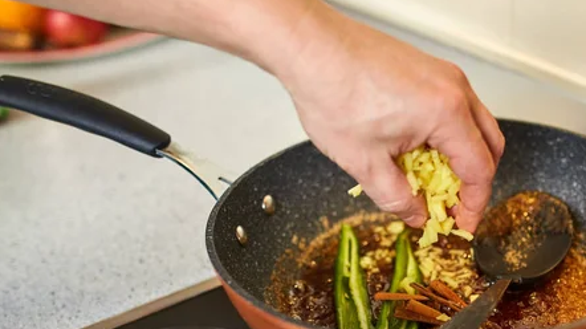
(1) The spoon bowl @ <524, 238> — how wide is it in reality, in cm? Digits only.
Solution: 7.1
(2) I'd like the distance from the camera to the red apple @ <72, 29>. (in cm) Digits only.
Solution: 120.7
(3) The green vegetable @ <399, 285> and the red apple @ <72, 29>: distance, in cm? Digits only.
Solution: 54.1
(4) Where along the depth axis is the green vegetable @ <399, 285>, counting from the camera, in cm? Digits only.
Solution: 82.4
